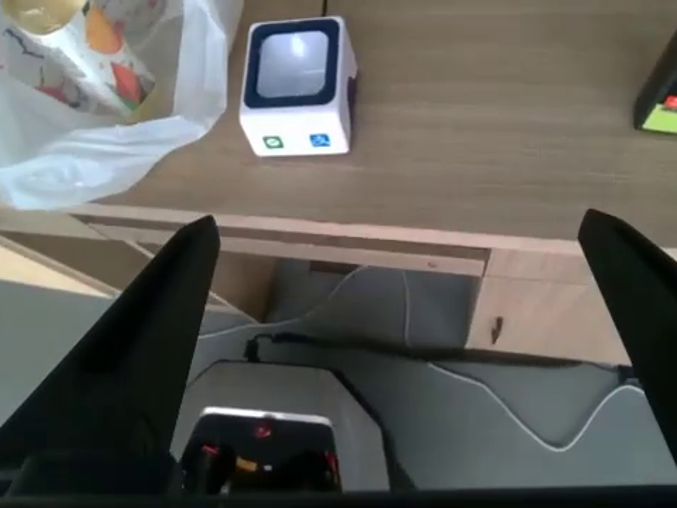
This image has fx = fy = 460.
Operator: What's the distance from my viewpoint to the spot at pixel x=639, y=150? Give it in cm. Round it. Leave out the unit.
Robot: 39
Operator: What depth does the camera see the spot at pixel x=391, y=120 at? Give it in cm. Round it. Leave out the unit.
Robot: 45
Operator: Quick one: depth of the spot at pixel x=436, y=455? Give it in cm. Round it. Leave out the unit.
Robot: 104
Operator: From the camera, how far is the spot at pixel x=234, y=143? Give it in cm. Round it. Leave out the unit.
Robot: 47
